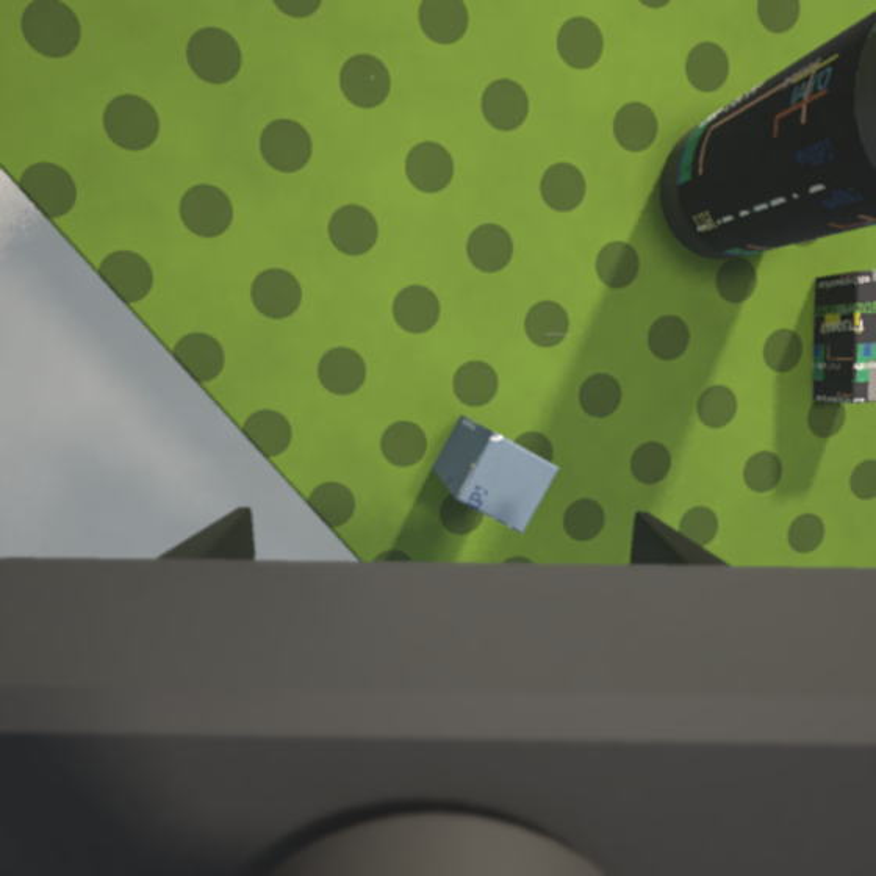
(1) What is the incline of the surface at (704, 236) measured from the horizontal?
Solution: 90 deg
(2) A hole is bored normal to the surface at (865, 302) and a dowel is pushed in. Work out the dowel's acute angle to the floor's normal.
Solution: 1 deg
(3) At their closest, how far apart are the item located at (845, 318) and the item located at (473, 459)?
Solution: 15.4 centimetres
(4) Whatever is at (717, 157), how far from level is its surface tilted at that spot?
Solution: 90 deg
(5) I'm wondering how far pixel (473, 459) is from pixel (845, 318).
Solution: 19.3 centimetres
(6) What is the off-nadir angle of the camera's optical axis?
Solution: 12 deg
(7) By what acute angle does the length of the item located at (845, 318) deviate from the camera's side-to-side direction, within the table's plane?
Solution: 86 deg
